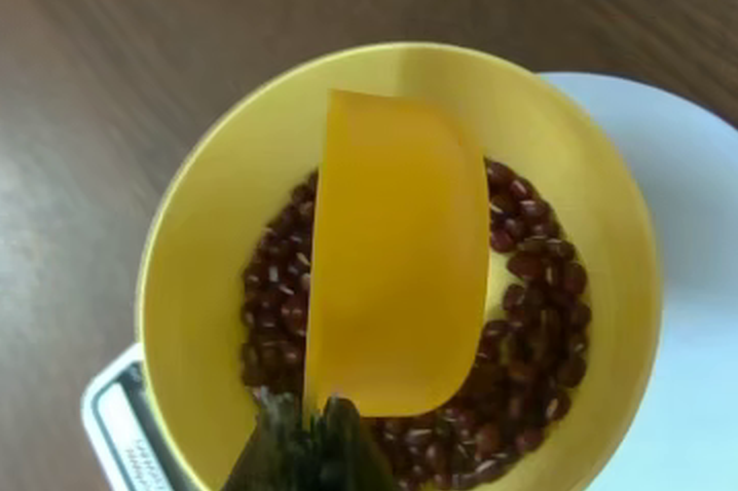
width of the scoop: 30 mm
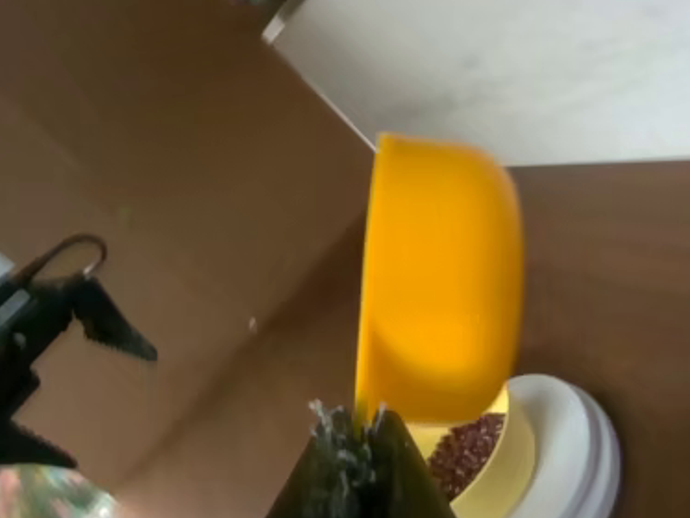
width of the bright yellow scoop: 31 mm
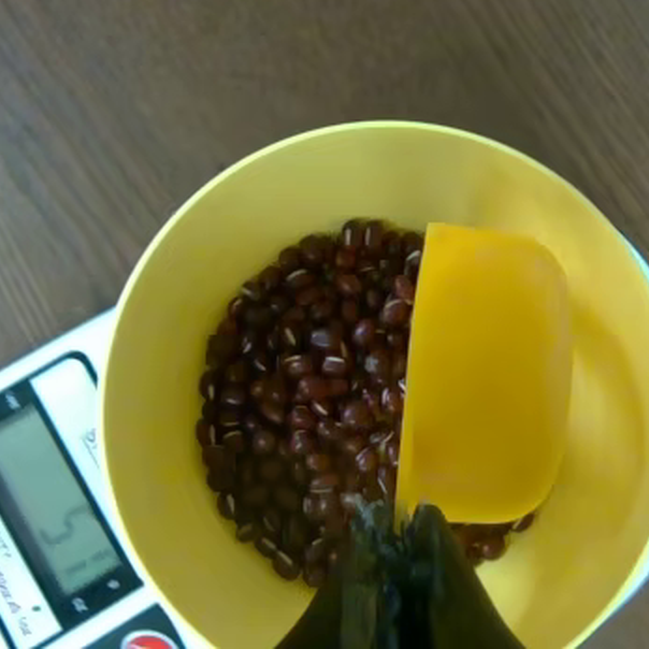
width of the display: 18 mm
